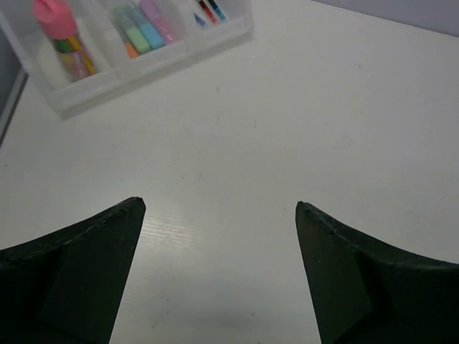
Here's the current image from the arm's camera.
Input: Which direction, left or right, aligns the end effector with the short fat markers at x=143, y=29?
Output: Left.
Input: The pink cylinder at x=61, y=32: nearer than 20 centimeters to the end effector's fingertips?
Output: No.
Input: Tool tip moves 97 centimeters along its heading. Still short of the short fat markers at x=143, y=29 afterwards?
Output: No.
